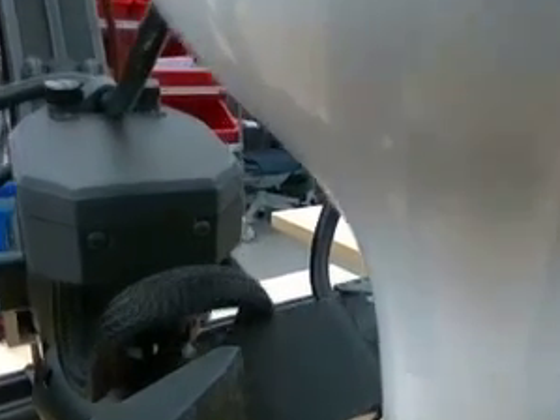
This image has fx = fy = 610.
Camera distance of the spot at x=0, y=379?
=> Around 530 mm
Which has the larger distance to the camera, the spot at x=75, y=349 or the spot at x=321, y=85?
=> The spot at x=75, y=349
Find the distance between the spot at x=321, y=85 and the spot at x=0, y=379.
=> Around 549 mm
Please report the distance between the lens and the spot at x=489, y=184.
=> Around 62 mm
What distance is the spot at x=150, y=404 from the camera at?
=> Around 79 mm
